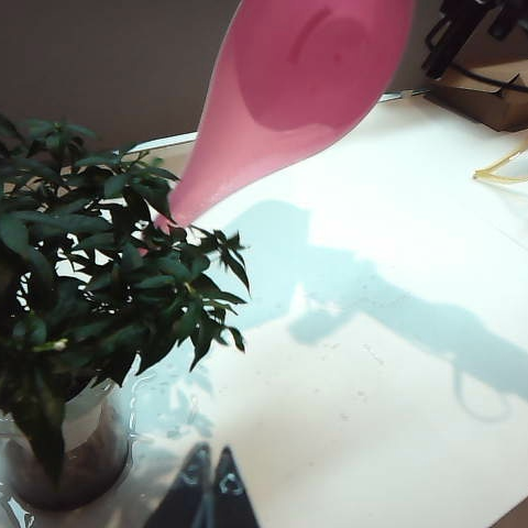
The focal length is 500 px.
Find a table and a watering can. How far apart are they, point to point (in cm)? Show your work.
Table: pixel (397, 418), depth: about 51.0 cm
Watering can: pixel (298, 77), depth: about 36.9 cm
Difference in the image plane: about 31.5 cm
Depth difference = 51.0 - 36.9 = 14.1 cm
Total distance = sqrt(difference in the image plane^2 + depth difference^2) = sqrt(31.5^2 + 14.1^2) = 34.5 cm
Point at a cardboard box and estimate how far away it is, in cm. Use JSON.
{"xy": [507, 99], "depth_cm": 97.3}
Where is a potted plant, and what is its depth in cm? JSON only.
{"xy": [46, 276], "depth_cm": 20.5}
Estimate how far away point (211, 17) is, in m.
0.738
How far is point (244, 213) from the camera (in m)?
0.741
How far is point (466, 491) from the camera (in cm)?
46.1
